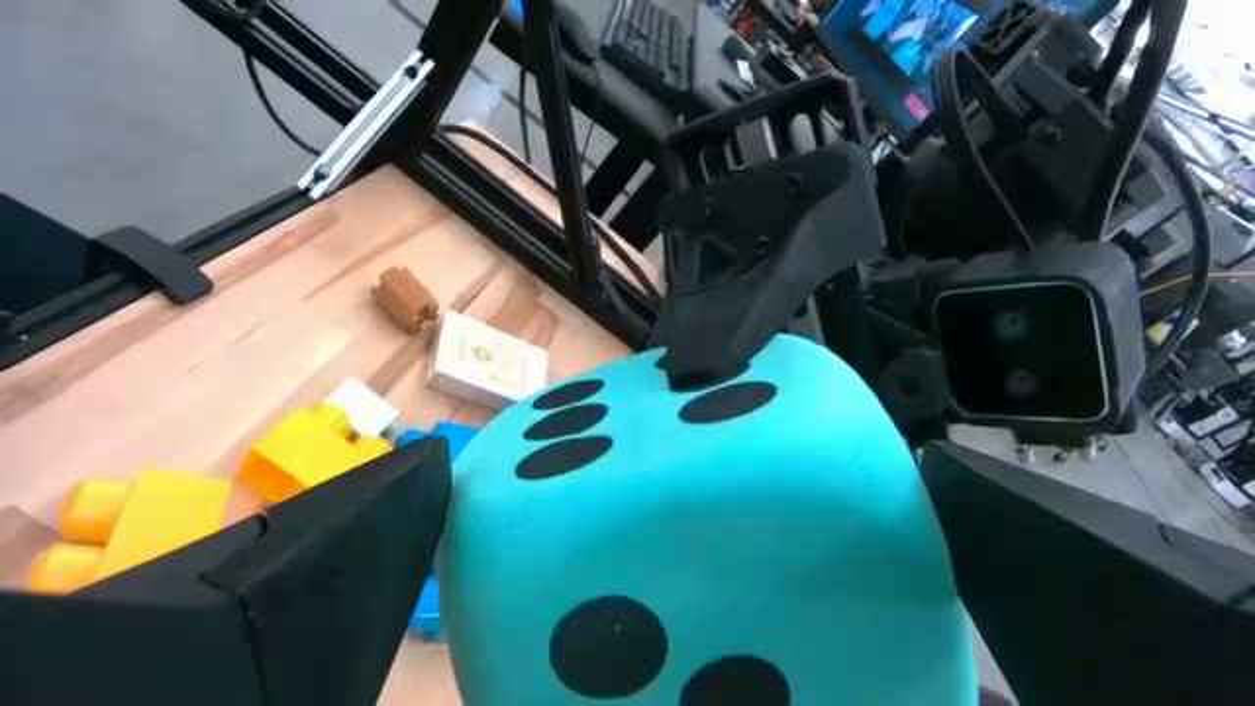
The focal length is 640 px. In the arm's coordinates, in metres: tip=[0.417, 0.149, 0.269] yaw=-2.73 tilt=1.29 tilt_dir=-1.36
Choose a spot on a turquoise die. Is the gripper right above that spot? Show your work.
Turquoise die: pixel (695, 559)
Going straight down, the gripper lands at: (688, 464)
Offset right in the image ≈ -0.004 m
Offset up in the image ≈ -0.021 m
Image right, in the arm's axes = (cos(yaw), sin(yaw)) = (cos(-2.73), sin(-2.73)) = (-0.916, -0.400)
Image up, in the arm's axes = (-sin(yaw), cos(yaw)) = (0.400, -0.916)
Move = offset right * image right + offset up * image up = -0.004 * (-0.916, -0.400) + (-0.021) * (0.400, -0.916) = (-0.005, 0.021) m
Goal = tip + move = (0.417, 0.149) + (-0.005, 0.021) = (0.412, 0.170) m
Distance to move = sqrt((-0.005)^2 + 0.021^2) = 0.022 m
Lined up (within 0.02 m)? 0.022 >= 0.02, so no
